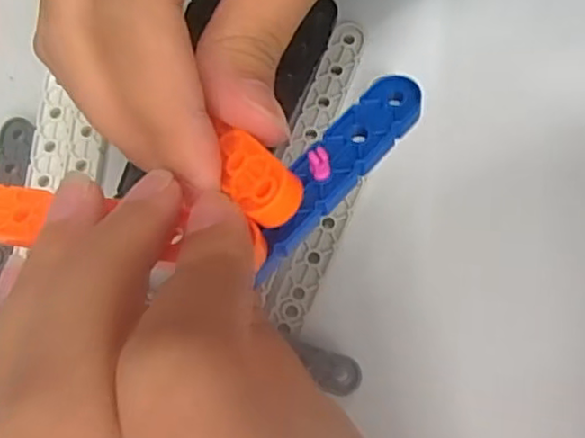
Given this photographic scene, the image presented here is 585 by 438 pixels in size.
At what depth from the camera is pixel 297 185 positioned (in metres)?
0.125

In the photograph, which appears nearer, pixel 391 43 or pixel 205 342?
pixel 205 342

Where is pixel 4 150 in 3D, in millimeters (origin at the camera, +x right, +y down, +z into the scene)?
(-102, -24, 219)

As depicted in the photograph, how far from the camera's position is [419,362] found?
211mm

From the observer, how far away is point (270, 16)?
142mm

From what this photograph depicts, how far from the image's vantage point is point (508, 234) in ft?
0.719

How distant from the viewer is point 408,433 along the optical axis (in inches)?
8.03

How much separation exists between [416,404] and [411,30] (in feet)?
0.429

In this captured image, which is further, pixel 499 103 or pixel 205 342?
pixel 499 103

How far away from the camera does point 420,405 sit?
20.7cm

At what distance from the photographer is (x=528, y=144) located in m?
0.221

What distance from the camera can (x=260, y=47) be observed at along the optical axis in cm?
14.3

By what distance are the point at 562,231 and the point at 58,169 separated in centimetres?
16.4

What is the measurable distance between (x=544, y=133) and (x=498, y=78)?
2.5 cm

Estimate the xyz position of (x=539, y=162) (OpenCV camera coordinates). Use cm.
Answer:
(8.5, -2.0, 22.1)

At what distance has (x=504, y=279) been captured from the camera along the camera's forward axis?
21.7cm

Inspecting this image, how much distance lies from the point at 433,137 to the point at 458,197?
2.3 centimetres

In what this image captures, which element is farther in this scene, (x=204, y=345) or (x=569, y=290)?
(x=569, y=290)

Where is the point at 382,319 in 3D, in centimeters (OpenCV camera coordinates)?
(3.0, 3.4, 21.5)

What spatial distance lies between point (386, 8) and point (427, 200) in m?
0.072

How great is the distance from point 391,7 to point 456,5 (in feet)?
0.079
